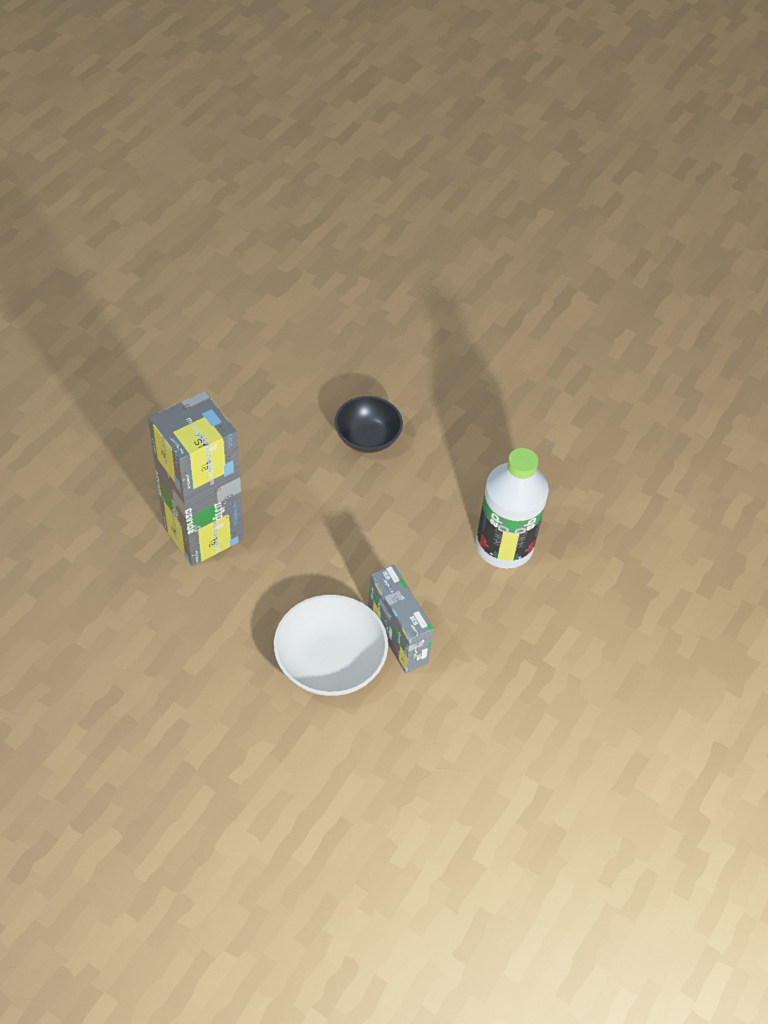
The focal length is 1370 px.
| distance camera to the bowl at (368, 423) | 1.6 meters |
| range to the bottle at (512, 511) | 1.4 meters |
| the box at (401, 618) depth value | 1.4 meters |
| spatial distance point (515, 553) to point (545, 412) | 0.2 meters |
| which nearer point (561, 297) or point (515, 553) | Point (515, 553) |
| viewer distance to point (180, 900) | 1.3 meters |
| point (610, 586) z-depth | 1.5 meters |
